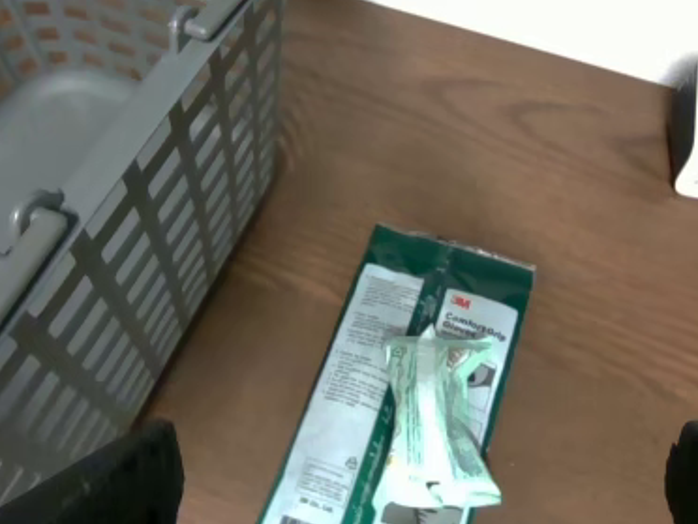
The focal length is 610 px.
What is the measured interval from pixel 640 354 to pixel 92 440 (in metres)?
0.40

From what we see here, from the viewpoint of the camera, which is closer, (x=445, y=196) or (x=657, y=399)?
(x=657, y=399)

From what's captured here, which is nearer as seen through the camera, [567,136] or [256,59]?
[256,59]

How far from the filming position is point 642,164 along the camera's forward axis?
0.57m

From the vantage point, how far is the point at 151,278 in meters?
0.33

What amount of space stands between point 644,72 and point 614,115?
73mm

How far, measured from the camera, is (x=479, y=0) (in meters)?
0.61

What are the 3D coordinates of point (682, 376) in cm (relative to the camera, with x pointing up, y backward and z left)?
(-9.3, -46.9, -27.1)

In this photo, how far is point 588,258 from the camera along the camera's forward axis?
518 mm

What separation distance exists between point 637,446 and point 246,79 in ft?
1.25

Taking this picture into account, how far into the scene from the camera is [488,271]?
504 mm

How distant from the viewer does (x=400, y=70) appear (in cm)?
61.5

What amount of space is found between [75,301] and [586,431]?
365mm

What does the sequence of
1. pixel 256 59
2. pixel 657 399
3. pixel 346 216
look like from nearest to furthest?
pixel 256 59, pixel 657 399, pixel 346 216

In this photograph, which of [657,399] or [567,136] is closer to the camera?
[657,399]

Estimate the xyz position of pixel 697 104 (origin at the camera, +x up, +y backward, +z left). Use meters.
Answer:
(0.143, -0.512, -0.315)

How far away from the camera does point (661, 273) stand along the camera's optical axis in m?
0.51

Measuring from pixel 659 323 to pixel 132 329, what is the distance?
1.331 feet

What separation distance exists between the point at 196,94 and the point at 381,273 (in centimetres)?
25.2

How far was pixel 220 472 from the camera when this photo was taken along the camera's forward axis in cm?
43.7

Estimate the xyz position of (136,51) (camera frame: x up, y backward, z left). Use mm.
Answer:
(171, -511, 171)

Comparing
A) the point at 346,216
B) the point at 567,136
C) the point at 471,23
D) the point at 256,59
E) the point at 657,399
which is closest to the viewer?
the point at 256,59

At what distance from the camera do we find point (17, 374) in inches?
9.40
